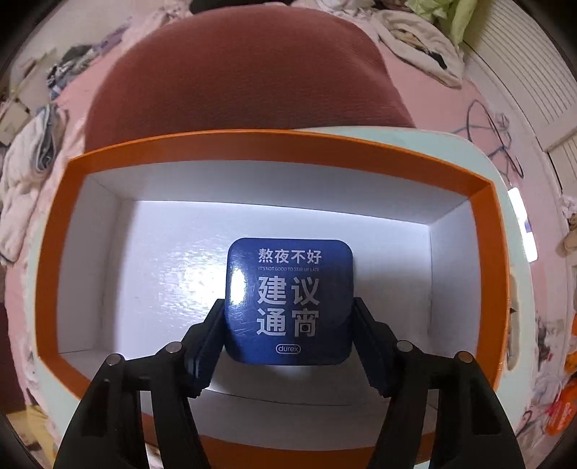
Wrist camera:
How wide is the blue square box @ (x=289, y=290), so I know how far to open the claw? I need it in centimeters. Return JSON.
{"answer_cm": 6.1}

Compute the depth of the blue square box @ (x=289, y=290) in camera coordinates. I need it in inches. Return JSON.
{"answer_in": 4.1}

